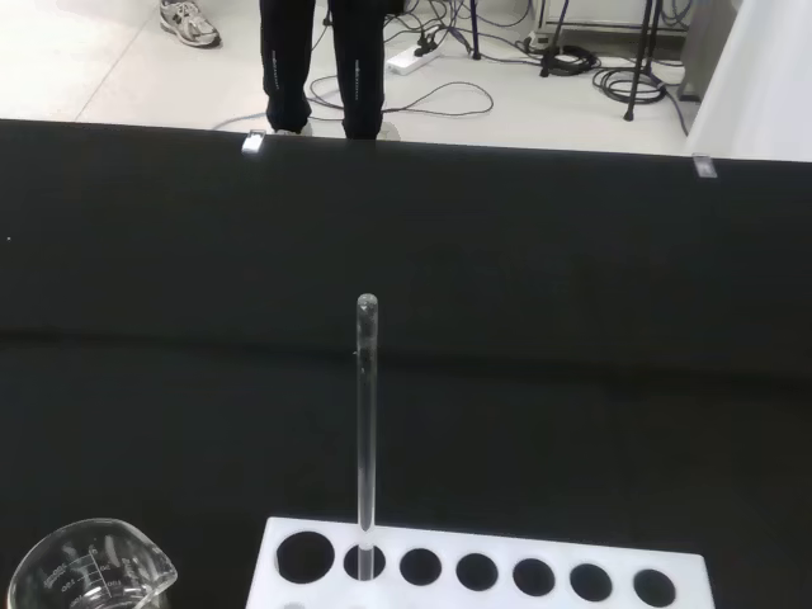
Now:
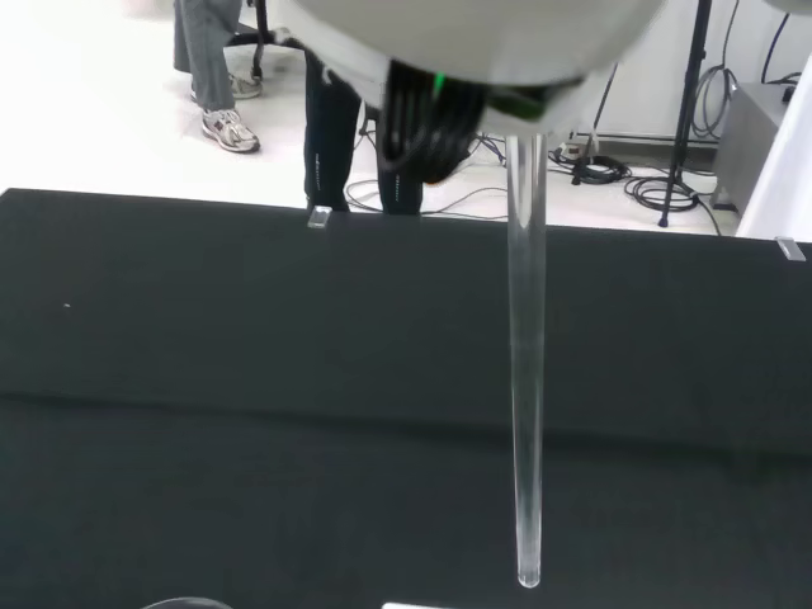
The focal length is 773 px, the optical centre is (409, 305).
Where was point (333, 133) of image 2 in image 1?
[288, 30]
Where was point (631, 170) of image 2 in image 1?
[600, 60]
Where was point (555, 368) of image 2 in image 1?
[467, 293]
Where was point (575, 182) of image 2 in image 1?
[543, 73]
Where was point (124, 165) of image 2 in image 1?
[81, 64]
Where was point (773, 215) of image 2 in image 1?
[726, 113]
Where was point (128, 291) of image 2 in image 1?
[66, 224]
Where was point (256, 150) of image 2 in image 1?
[217, 44]
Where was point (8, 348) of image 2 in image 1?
out of view
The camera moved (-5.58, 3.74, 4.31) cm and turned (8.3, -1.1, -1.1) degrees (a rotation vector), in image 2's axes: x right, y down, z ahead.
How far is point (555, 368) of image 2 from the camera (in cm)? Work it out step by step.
Match in image 1: (467, 293)
Lens distortion: small
Without the rotation = (467, 293) rotated by (-8.3, 1.1, 1.1) degrees = (482, 407)
Disparity in x = 482 - 555 = -73 px
Pixels from centre = 482 - 409 = 73 px
Depth = (focal length · move right - pixels from centre · move ahead) / disparity = (773 · (-5.58) - 73 · 4.31) / (-73) = (-4313.34 - 314.63) / (-73) = -4627.97 / (-73) = 63.4 cm
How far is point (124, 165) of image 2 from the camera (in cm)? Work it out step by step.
Match in image 1: (81, 64)
Lens distortion: small
Without the rotation = (81, 64) rotated by (-8.3, 1.1, 1.1) degrees = (113, 178)
Disparity in y = 178 - 165 = 13 px
Pixels from centre = 178 - 305 = -127 px
Depth = (focal length · move down - pixels from centre · move ahead) / disparity = (773 · 3.74 - (-127) · 4.31) / 13 = (2891.02 - (-547.37)) / 13 = 3438.39 / 13 = 264.5 cm
